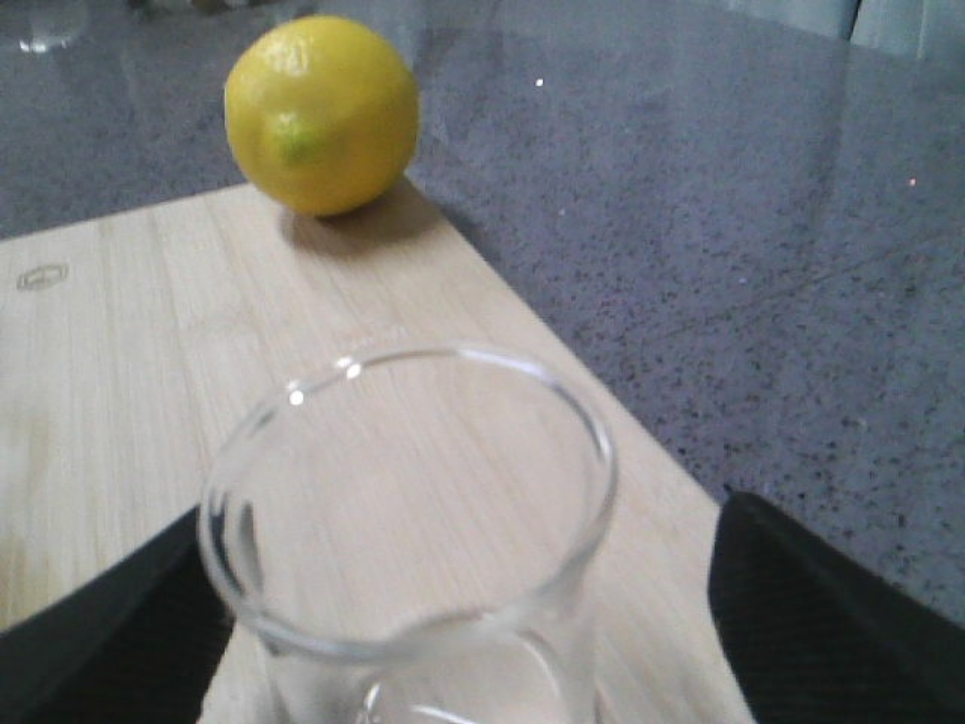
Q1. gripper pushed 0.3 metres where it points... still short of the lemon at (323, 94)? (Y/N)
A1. N

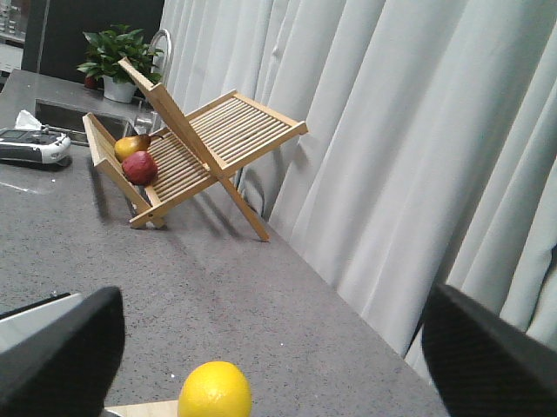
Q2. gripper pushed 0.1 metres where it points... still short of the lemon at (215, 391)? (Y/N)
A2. Y

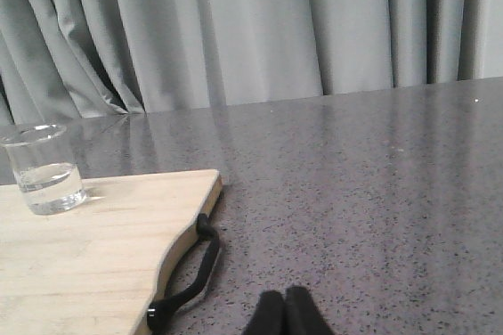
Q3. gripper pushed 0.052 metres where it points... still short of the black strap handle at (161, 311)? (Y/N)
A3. Y

